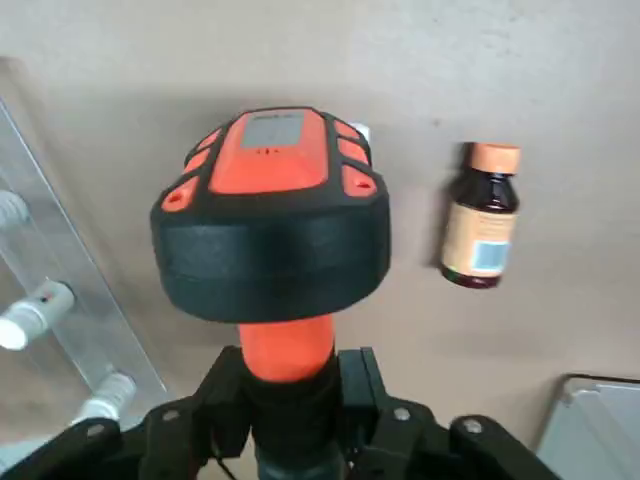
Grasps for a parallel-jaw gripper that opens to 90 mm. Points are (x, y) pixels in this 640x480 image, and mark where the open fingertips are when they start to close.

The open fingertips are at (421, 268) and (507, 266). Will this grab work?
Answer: Yes

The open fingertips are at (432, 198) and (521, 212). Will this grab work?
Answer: Yes

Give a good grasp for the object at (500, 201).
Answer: [[433, 207], [517, 215]]

